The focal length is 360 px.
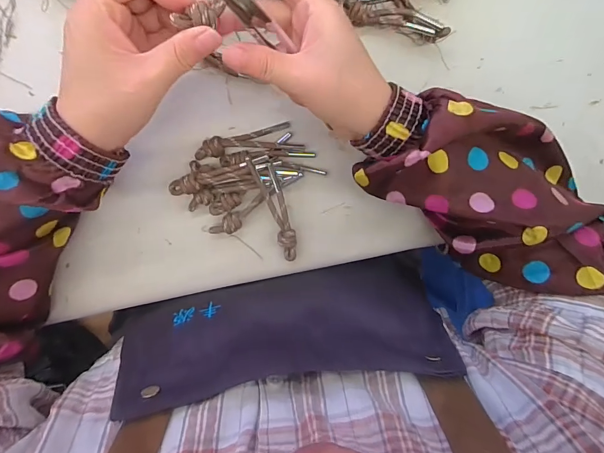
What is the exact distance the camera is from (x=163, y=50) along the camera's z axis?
215 mm

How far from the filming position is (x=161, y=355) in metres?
0.270

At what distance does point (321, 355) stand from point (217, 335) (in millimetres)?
83

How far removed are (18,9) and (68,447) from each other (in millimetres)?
321

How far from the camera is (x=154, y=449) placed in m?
0.222

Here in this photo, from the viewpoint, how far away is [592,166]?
354mm

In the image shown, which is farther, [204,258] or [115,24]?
[204,258]

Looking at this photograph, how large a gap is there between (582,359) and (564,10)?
0.304m

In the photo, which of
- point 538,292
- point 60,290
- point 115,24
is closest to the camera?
point 115,24

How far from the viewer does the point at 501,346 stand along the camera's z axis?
10.62 inches

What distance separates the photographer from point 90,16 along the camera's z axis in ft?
0.661

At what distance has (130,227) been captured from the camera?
1.032ft

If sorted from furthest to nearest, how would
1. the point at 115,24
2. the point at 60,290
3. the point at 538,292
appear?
the point at 60,290
the point at 538,292
the point at 115,24

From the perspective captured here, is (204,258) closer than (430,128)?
No

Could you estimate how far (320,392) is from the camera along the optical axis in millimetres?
250

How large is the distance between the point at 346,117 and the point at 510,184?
0.131 meters

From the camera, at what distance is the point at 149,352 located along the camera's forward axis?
27.1 cm

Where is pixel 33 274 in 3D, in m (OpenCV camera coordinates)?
(-0.199, 0.036, 0.270)

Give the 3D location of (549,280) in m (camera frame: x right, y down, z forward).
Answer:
(0.186, 0.041, 0.273)

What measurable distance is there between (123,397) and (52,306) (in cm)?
12.9

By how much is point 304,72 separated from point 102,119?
126mm

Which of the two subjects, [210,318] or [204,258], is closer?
[210,318]

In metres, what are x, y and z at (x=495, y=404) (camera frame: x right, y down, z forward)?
(0.126, 0.116, 0.238)
